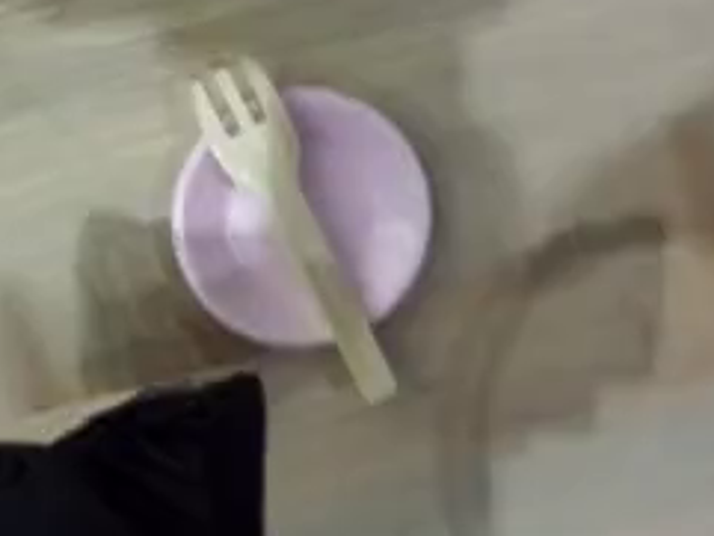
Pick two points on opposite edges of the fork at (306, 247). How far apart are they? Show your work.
Real span ≈ 11.2 cm
Endpoints: (217, 69), (383, 400)
Apparent span = √((383 − 217)² + (400 − 69)²) = 370 px
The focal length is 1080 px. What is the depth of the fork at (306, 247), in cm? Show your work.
Depth = focal length × real span ÷ apparent span = 1080 × 11.2 ÷ 370 = 32.7 cm
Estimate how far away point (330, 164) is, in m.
0.33
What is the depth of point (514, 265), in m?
0.35
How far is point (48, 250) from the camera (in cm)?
33.4
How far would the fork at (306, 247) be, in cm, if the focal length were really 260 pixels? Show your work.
Depth = focal length × real span ÷ apparent span = 260 × 11.2 ÷ 370 = 7.9 cm
